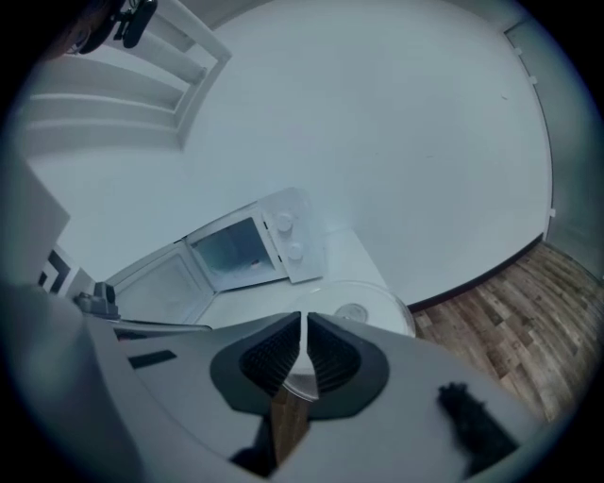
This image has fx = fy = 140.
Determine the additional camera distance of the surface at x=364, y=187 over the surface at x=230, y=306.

Along the optical axis, the surface at x=364, y=187 is offset behind the surface at x=230, y=306 by 8.3 in.

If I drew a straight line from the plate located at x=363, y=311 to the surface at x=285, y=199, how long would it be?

Measured in 3D, the distance from the plate located at x=363, y=311 to the surface at x=285, y=199 is 11.1 in.

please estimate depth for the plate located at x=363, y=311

Measured from the camera, the plate located at x=363, y=311 is 9.6 in away.

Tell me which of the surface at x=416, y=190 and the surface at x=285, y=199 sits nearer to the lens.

Between the surface at x=416, y=190 and the surface at x=285, y=199, the lens is nearest to the surface at x=285, y=199.

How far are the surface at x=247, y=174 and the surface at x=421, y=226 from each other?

The 3D distance between the surface at x=247, y=174 and the surface at x=421, y=226 comes to 37.1 in.

